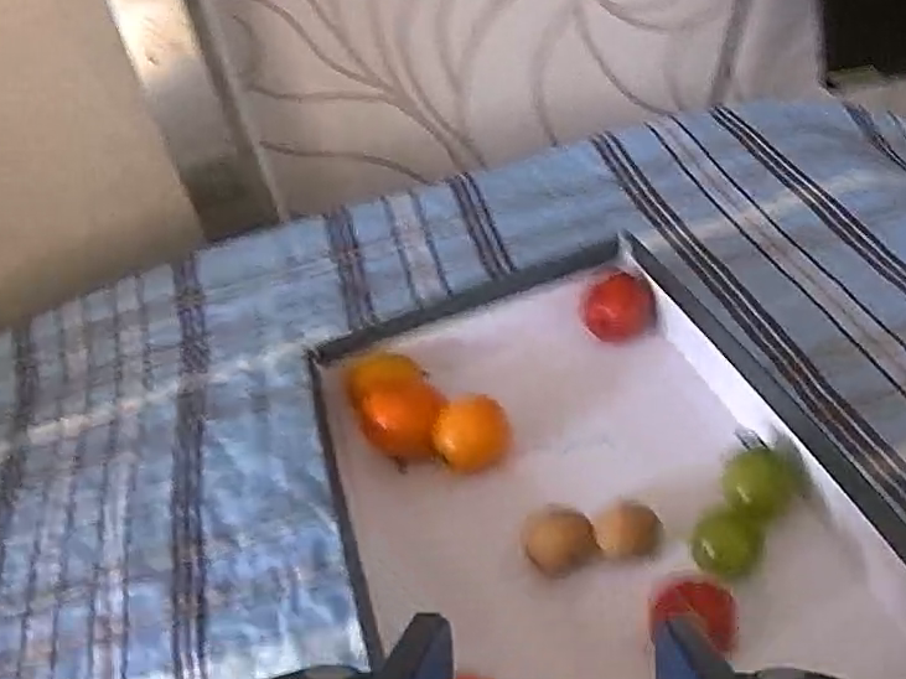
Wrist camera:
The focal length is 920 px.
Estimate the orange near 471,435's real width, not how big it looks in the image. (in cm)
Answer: 3.3 centimeters
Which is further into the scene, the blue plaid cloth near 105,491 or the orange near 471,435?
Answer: the blue plaid cloth
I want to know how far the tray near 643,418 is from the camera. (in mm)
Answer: 409 millimeters
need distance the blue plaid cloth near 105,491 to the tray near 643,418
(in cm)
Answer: 28.6 centimeters
